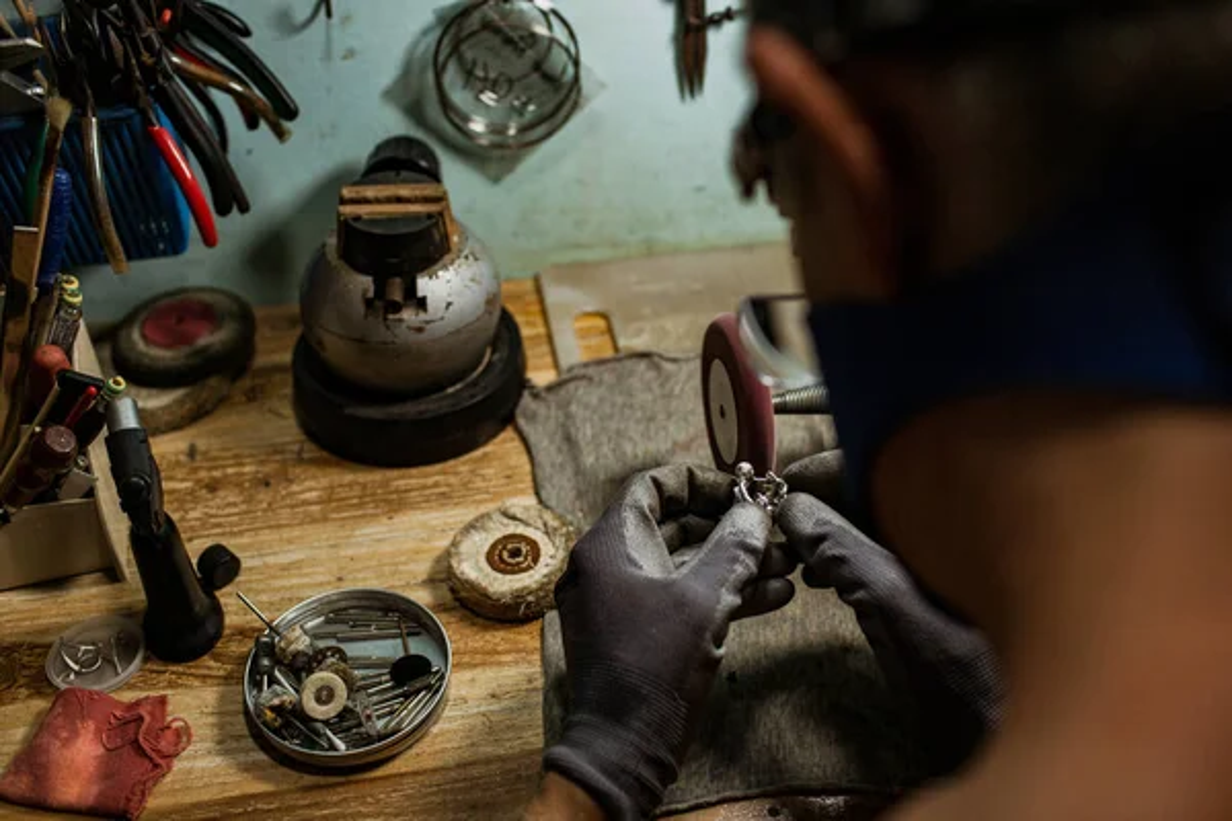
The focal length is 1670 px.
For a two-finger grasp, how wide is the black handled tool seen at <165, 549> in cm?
4.6

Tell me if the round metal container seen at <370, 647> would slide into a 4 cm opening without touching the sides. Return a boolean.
false

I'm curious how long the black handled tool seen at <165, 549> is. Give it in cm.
14.8

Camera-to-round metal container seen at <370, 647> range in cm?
95.8

